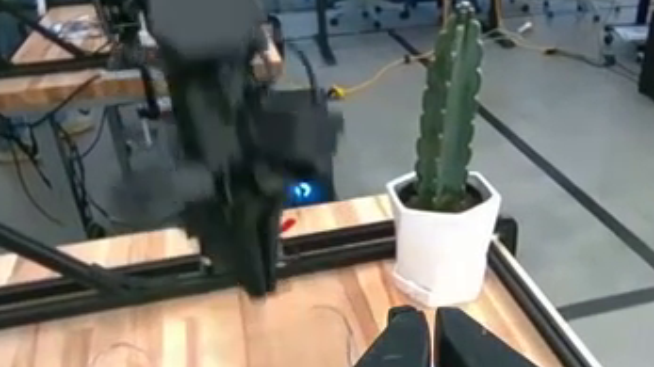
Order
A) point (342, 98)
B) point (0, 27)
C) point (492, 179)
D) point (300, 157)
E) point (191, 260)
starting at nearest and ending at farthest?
point (300, 157) < point (191, 260) < point (0, 27) < point (492, 179) < point (342, 98)

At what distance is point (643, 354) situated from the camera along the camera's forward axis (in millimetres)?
1773

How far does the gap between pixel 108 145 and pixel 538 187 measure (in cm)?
211.7

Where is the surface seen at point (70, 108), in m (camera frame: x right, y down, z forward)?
(-0.679, -0.197, 1.731)

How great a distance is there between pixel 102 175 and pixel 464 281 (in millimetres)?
2463

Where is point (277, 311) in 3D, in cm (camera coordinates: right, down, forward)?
(-6.3, 16.8, 80.5)

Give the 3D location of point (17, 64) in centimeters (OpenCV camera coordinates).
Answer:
(-83.7, -31.9, 178.6)

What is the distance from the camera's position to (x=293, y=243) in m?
0.910

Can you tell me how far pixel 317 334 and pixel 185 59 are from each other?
0.477 m

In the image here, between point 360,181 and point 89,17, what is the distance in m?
1.277

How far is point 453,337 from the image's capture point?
8.8 centimetres

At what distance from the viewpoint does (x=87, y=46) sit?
1.923 metres

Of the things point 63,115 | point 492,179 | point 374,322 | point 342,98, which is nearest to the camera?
point 374,322

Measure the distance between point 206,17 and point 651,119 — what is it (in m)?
3.520

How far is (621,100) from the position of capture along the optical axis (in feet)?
11.712

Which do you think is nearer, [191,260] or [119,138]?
[191,260]

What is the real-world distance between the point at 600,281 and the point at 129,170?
209.7 centimetres

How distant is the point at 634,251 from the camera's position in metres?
2.243

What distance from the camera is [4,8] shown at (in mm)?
1897

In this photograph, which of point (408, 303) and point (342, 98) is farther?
point (342, 98)

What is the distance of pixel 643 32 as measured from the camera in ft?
13.841

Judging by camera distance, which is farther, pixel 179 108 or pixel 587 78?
pixel 587 78

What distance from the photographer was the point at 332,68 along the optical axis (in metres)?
4.383
